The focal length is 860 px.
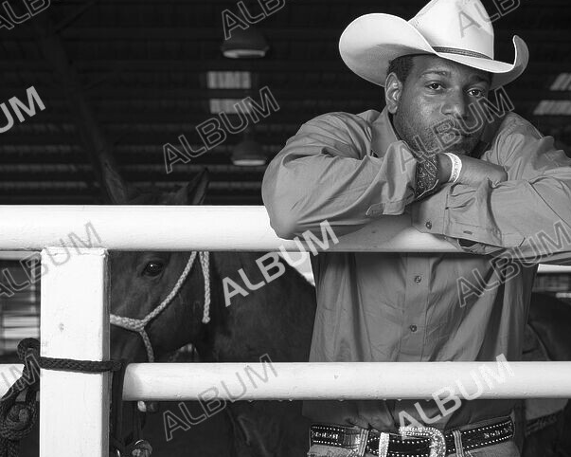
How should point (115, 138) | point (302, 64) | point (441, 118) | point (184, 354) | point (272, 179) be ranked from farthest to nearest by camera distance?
point (115, 138) → point (302, 64) → point (184, 354) → point (441, 118) → point (272, 179)

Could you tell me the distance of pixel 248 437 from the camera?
313cm

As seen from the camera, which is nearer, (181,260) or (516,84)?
(181,260)

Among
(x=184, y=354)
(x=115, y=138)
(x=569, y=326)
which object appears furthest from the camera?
(x=115, y=138)

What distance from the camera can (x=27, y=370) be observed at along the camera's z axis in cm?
154

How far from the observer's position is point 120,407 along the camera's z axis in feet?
5.23

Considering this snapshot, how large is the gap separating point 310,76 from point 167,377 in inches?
480

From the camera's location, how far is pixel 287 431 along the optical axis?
311 cm

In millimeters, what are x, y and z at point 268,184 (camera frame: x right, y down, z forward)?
(-33, -86, 1693)

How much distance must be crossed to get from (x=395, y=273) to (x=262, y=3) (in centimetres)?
942

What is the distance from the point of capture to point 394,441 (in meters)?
1.82

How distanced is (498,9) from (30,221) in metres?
9.75

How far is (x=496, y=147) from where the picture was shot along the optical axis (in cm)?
202

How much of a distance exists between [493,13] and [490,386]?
31.3ft

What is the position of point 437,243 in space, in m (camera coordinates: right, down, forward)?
(0.29, 0.03, 1.66)

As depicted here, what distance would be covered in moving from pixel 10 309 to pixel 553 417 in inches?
673

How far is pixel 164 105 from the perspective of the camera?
14448mm

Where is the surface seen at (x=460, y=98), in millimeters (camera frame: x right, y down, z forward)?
(413, -306, 2054)

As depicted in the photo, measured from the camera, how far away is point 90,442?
151 cm

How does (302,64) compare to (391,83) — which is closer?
(391,83)

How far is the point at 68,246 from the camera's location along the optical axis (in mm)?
1551

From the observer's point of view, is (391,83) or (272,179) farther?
(391,83)

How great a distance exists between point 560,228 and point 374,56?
0.78m
